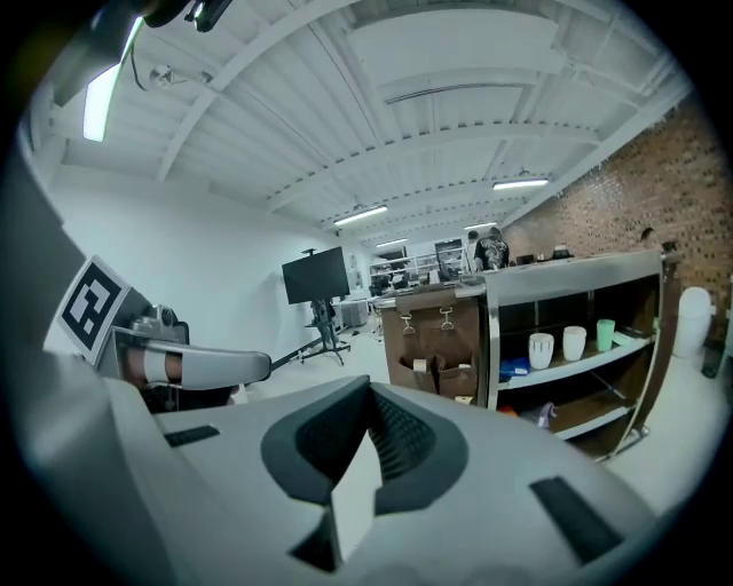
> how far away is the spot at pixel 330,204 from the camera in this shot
129.8 inches.
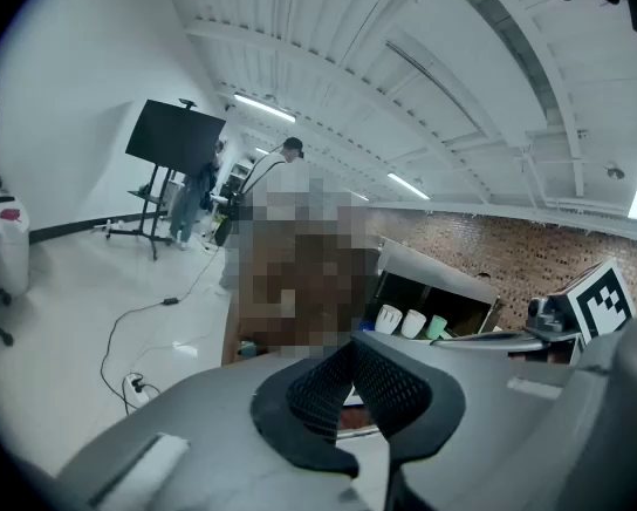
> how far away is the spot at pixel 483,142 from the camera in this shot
54.0 inches.
